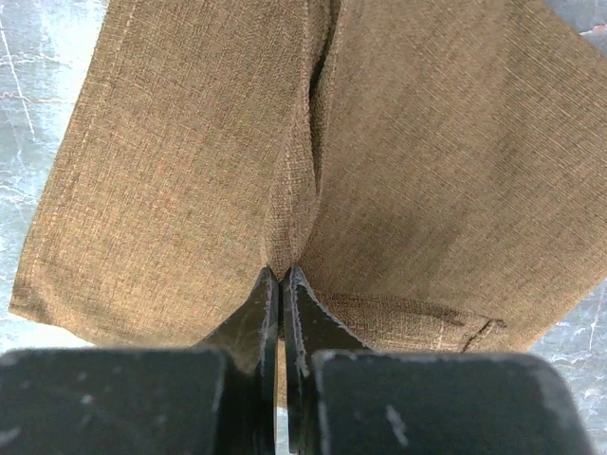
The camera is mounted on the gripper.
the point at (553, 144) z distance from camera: 18.9 cm
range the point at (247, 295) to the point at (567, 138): 17.1 cm
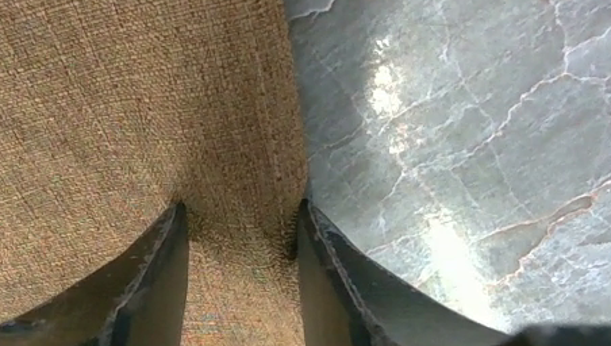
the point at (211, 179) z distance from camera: 14.1 cm
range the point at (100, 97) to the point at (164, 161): 2.1 cm
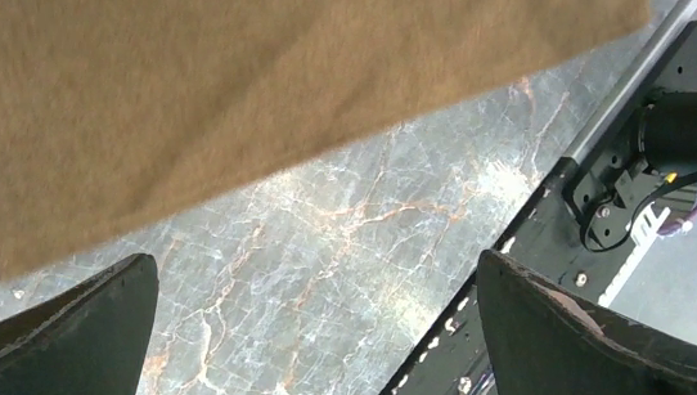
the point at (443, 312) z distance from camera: 38.2 cm
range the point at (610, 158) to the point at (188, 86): 32.0 cm
